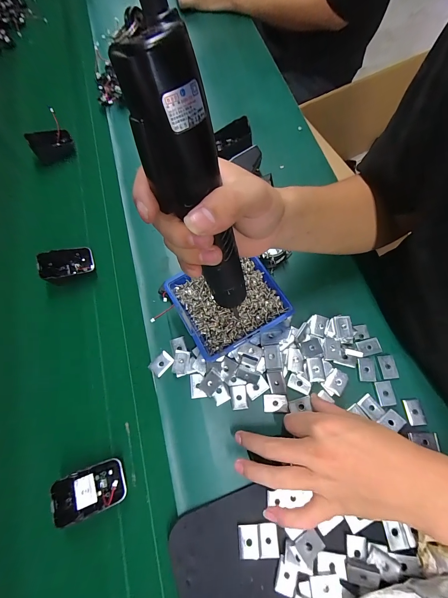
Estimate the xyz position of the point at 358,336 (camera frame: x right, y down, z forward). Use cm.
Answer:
(17.5, 4.8, 35.1)

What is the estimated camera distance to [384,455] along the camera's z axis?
21.7 cm

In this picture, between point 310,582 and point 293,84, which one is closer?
point 310,582

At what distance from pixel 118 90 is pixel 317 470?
2.086 feet

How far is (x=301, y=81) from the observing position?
773mm

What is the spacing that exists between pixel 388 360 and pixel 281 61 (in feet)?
2.560

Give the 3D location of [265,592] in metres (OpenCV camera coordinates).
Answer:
(0.041, 0.286, 0.265)

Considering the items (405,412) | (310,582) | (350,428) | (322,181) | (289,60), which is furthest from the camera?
(289,60)

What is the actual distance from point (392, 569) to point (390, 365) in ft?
0.651

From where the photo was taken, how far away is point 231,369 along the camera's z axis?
333mm

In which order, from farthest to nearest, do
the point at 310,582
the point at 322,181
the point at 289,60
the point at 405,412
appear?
1. the point at 289,60
2. the point at 322,181
3. the point at 405,412
4. the point at 310,582

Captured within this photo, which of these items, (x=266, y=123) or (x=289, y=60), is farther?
(x=289, y=60)

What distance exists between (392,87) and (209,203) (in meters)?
0.952

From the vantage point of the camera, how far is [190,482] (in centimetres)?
30.3

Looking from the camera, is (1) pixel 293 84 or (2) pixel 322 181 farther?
(1) pixel 293 84

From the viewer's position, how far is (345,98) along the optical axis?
2.409 ft

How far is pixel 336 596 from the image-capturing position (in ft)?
0.840

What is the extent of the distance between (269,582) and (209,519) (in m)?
0.078

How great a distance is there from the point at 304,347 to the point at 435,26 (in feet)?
9.070

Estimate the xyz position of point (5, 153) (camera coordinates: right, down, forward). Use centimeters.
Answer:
(-84.2, -56.0, 104.5)

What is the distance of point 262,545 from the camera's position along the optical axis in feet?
0.900

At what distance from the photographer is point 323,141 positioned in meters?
0.626

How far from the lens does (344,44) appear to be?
71.5 cm
